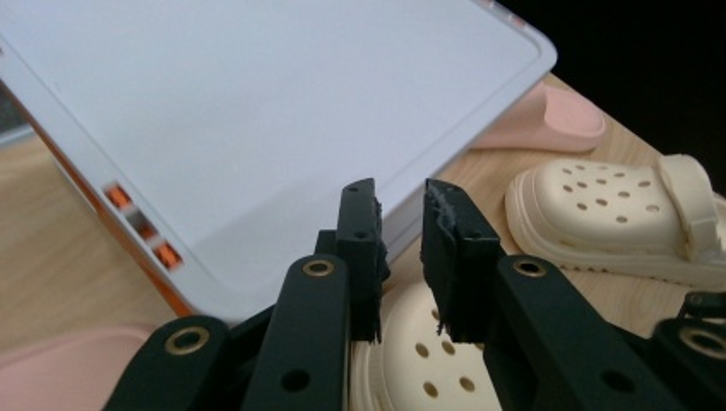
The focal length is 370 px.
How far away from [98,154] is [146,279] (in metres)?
0.18

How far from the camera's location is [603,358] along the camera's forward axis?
0.172 feet

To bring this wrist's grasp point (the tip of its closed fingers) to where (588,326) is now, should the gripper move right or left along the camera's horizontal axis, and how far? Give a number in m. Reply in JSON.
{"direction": "right", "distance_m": 0.026}

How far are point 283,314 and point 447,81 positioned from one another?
161mm

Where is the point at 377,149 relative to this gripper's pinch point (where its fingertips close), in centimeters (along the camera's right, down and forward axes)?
(-0.4, -2.5, 4.4)

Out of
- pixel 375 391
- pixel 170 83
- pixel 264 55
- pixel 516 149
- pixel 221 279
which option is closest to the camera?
pixel 221 279

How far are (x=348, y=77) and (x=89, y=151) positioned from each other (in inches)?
4.23

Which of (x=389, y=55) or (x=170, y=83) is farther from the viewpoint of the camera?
(x=389, y=55)

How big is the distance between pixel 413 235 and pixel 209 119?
22.1cm

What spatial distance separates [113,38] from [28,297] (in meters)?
0.20

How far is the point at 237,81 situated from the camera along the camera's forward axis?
0.16 metres

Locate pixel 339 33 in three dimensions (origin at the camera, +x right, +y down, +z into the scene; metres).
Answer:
(-0.012, -0.089, 0.190)

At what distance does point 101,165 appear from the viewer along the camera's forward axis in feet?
0.40

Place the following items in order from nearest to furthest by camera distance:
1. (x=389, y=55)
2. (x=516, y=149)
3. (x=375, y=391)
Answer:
1. (x=389, y=55)
2. (x=375, y=391)
3. (x=516, y=149)

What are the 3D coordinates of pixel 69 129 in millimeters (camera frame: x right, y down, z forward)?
(-100, -26, 126)

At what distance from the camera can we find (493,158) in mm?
415

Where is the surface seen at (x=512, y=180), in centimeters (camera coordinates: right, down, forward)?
(15.0, -2.5, 37.1)

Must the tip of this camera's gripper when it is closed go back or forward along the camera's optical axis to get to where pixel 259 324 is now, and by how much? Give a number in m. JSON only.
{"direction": "back", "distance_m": 0.040}

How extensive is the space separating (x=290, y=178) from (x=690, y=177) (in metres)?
0.34

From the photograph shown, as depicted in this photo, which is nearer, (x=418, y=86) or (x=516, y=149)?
(x=418, y=86)

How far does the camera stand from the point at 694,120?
604 mm

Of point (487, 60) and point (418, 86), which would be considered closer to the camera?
point (418, 86)

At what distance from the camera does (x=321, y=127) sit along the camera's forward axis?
0.15 metres

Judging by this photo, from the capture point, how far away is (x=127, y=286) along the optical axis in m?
0.26

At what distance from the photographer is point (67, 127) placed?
12.6 cm

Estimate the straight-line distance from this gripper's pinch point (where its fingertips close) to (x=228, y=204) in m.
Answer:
0.06

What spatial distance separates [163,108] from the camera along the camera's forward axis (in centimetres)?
14.2
